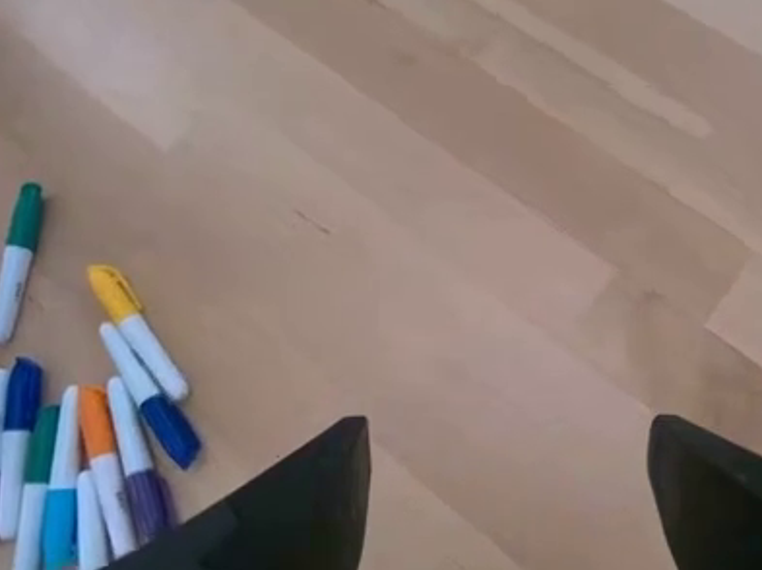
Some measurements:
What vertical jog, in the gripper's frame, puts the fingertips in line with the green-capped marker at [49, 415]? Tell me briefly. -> Move the gripper 8.8 cm down.
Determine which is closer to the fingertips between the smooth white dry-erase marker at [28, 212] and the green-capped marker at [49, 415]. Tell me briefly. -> The green-capped marker is the closer one.
